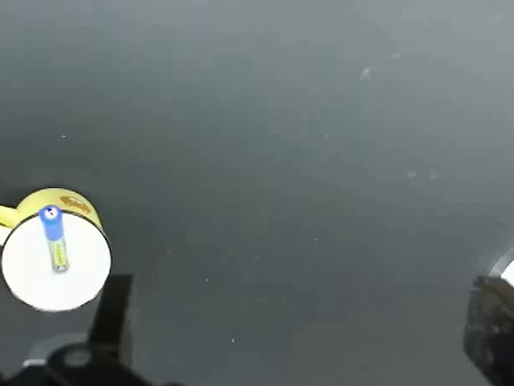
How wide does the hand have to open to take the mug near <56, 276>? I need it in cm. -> 9.1 cm
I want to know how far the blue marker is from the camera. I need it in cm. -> 49.6 cm
